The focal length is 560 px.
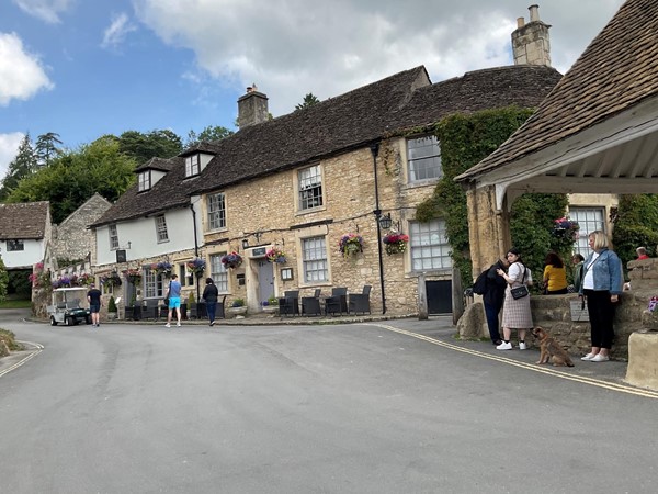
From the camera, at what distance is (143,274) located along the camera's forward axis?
28312 mm

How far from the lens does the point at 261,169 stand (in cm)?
2219

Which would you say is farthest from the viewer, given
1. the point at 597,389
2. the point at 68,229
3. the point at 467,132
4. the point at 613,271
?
the point at 68,229

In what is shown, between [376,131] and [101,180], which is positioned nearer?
[376,131]

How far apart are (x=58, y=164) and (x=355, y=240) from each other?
148ft

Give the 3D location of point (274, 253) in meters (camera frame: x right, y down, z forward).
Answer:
(-2.06, 0.23, 21.25)

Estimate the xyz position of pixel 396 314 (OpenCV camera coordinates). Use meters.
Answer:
(2.14, 2.14, 17.77)

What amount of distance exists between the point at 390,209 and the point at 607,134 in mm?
10949

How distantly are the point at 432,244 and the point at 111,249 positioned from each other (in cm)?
1981

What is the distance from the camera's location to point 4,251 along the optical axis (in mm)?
45812

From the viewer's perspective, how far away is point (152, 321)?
79.9 ft

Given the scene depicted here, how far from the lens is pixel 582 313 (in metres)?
8.49

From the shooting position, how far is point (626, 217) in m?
17.5

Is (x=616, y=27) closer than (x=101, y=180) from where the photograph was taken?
Yes

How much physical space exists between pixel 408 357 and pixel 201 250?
56.4 feet

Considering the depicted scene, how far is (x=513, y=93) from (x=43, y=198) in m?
48.1

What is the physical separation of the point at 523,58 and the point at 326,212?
30.8 ft

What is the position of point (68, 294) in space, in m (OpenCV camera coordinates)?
(-16.30, 2.98, 34.97)

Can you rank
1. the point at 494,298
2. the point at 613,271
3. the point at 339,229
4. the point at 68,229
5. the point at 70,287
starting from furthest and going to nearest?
1. the point at 68,229
2. the point at 70,287
3. the point at 339,229
4. the point at 494,298
5. the point at 613,271

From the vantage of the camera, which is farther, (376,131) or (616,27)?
(376,131)

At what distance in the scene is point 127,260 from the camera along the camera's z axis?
29281 millimetres

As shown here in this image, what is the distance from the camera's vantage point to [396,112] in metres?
19.4

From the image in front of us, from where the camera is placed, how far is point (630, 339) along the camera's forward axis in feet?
21.7
